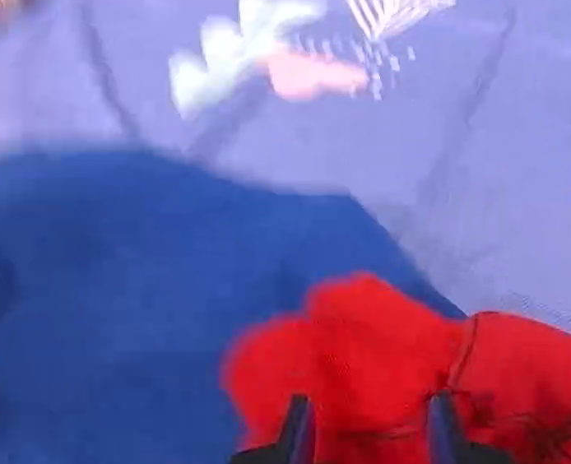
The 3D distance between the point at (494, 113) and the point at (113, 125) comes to 270mm.
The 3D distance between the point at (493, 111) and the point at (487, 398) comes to 221mm.
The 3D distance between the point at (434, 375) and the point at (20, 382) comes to 177mm.
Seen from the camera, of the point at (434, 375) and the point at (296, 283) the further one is the point at (296, 283).
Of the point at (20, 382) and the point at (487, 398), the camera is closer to the point at (487, 398).
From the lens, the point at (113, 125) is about 360mm away.
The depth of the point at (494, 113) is 307mm.
